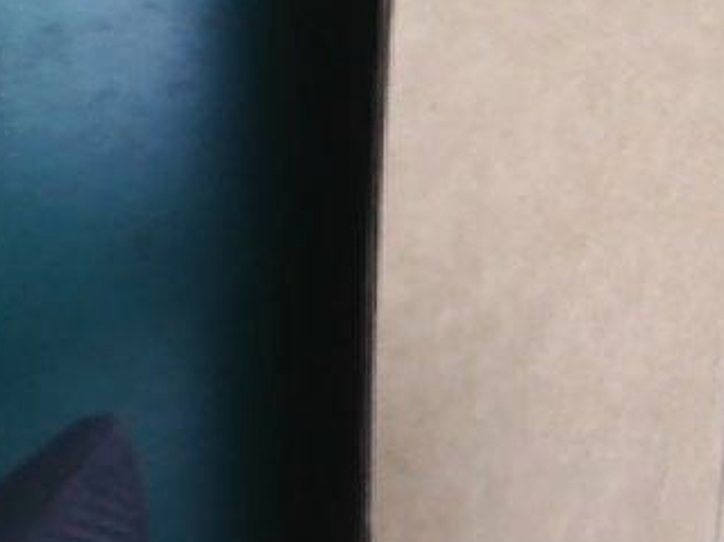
Input: depth of point (14, 388)
Output: 6.4 inches
Input: Judging by depth only, is point (1, 257) nearer to the viewer than point (321, 391)? Write 1 for yes and 0 for no.
Output: 1
Input: Quick one: depth of point (89, 504)?
Output: 4.2 inches
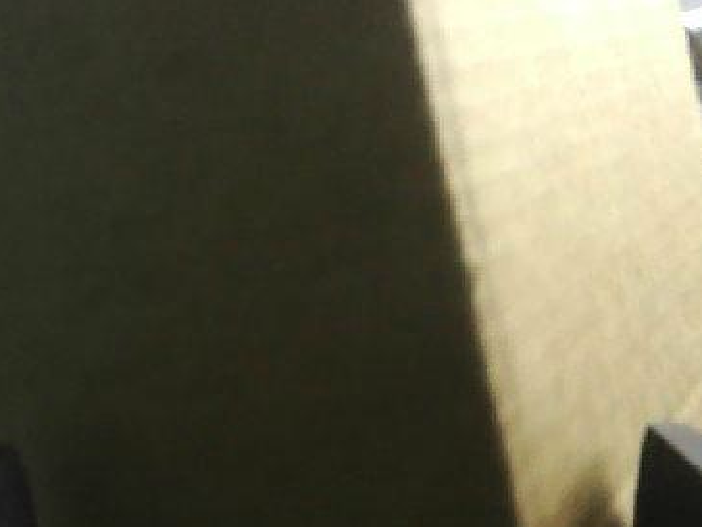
Input: depth of point (449, 175)
Output: 3.9 inches
Input: Judging by depth only, is point (56, 402) nearer to the viewer than point (464, 141)? Write 1 for yes and 0 for no.
Output: 0
Input: Quick one: depth of point (185, 339)?
Output: 4.6 inches
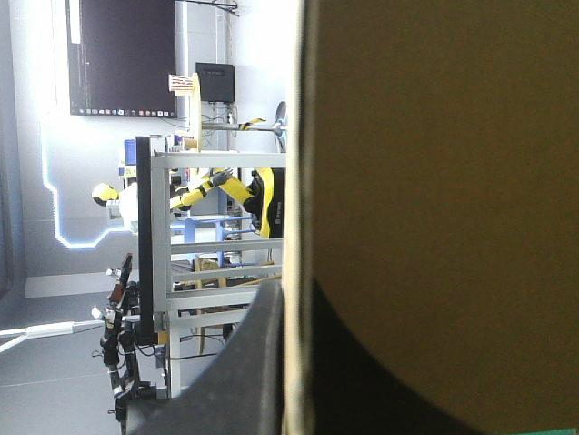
Input: depth of point (264, 162)
Output: 79.6 inches
Input: Judging by depth only, is point (126, 77) nearer to the viewer than point (328, 338)? Write 1 for yes and 0 for no.
Output: 0
Input: Quick one: depth of point (230, 145)?
Output: 208.3 inches
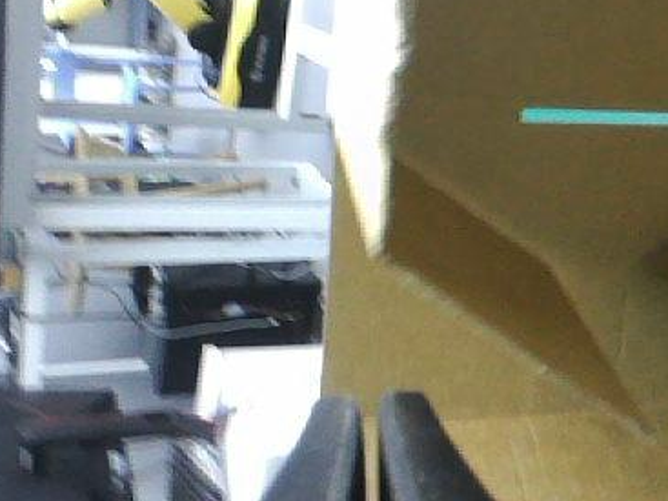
Input: depth of point (84, 117)
Output: 113.1 inches
Input: Judging by depth only, is point (10, 396) nearer to the viewer than point (310, 73)? Write 1 for yes and 0 for no.
Output: 1
Input: Quick one: depth of point (266, 339)?
Output: 89.0 inches
